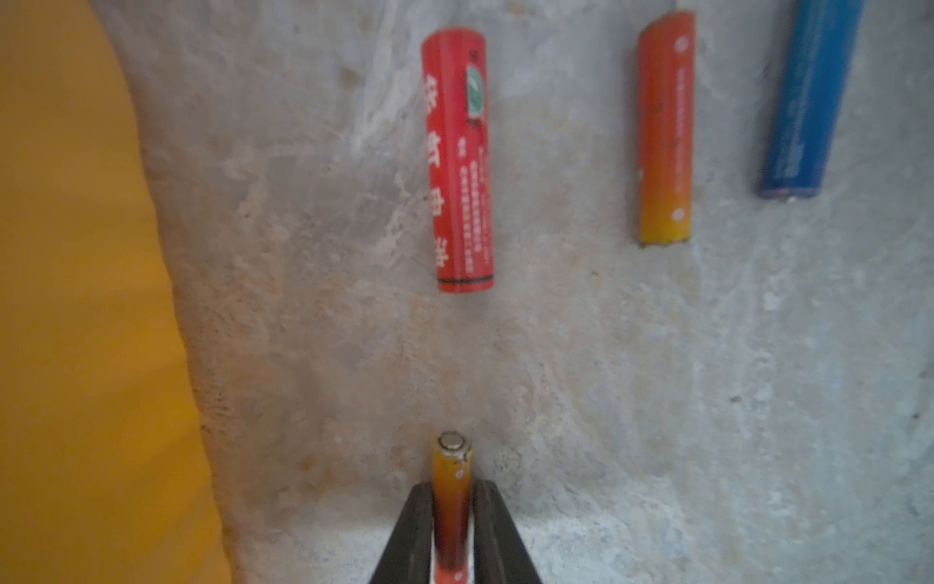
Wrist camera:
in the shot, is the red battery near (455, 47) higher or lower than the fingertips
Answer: In the shot, the red battery near (455, 47) appears higher than the fingertips.
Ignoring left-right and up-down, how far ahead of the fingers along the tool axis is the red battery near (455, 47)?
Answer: Around 1.7 cm to go.
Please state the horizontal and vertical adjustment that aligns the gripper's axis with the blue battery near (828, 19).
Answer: Go 7.8 cm to the right and 10.8 cm up.
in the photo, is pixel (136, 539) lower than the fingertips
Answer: Yes.
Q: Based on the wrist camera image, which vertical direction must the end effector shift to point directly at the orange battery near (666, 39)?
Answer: The answer is up.
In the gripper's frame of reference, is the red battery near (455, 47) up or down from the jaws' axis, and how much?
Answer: The up/down move of the end effector in its own frame that lines it up with the red battery near (455, 47) is 10.2 cm up.
